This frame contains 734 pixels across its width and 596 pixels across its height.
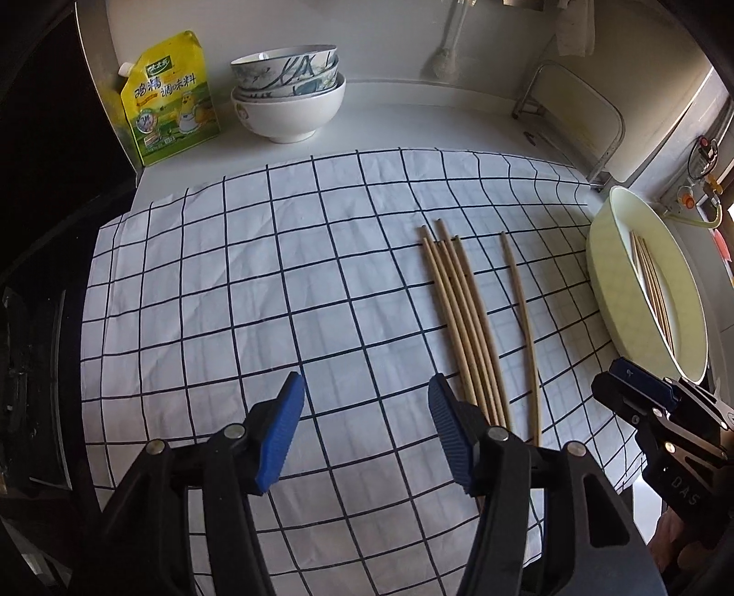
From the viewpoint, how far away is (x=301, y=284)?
0.221 meters

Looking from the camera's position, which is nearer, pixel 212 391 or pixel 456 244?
pixel 212 391

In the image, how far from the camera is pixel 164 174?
0.269 m

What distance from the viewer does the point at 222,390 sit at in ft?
0.594

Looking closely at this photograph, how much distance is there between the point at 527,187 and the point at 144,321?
46.0cm

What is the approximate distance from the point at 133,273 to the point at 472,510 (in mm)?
366

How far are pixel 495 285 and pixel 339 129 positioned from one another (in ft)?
0.920

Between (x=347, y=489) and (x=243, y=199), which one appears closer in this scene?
(x=347, y=489)

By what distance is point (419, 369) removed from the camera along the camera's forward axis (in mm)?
204

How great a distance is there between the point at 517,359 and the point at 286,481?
8.17 inches

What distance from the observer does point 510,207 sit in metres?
0.290

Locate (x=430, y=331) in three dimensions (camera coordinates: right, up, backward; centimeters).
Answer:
(5.0, -1.9, -21.7)

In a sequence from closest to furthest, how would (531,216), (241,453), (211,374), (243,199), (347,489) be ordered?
(241,453)
(347,489)
(211,374)
(243,199)
(531,216)

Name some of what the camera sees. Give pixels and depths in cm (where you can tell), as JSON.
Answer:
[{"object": "yellow seasoning pouch", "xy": [170, 96]}, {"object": "cream round basin", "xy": [601, 280], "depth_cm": 22.9}, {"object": "checked cloth", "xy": [230, 284], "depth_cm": 21.5}]

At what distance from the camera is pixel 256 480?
61 millimetres

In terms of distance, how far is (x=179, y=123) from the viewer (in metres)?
0.253

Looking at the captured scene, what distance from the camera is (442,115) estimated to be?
37.3cm

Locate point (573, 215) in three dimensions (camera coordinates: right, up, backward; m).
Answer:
(0.299, 0.133, -0.309)
